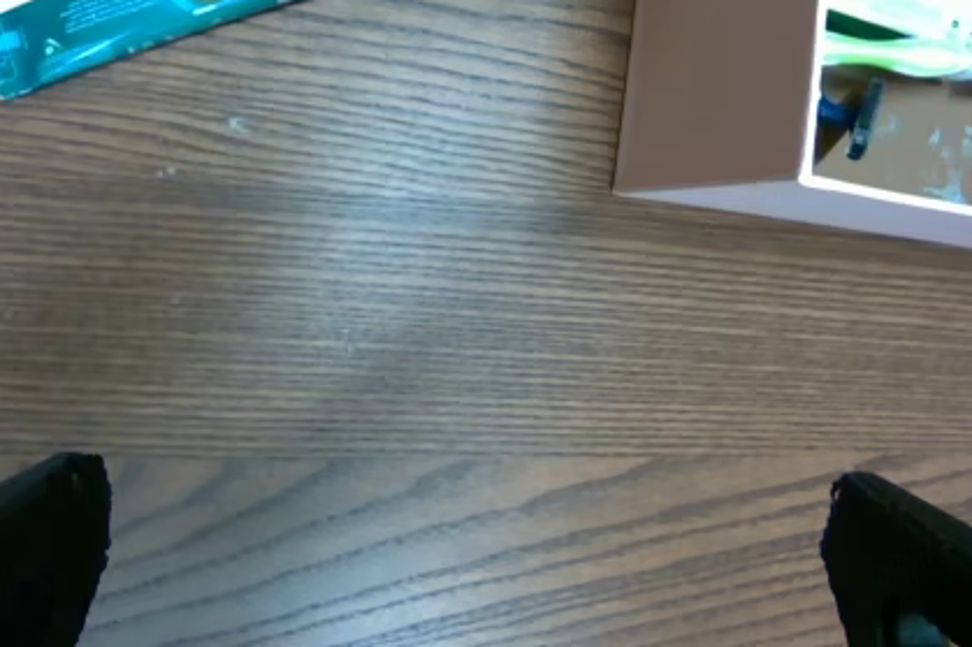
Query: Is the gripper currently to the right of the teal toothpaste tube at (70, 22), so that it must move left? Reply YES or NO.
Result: YES
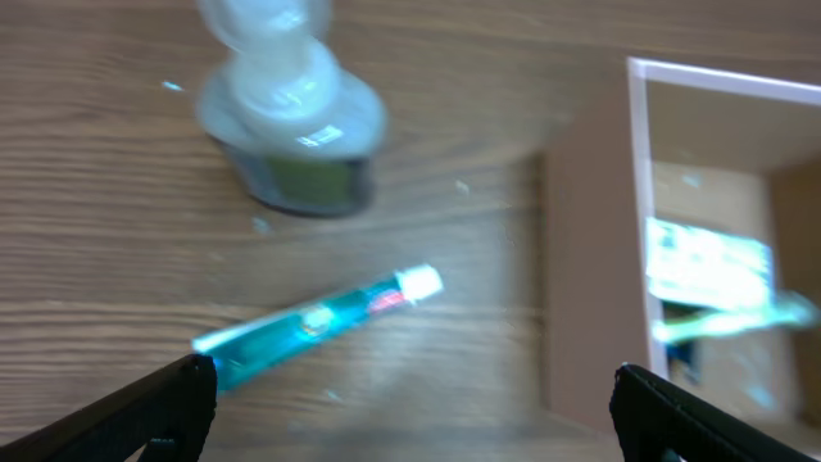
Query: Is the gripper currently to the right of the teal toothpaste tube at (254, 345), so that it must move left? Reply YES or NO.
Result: YES
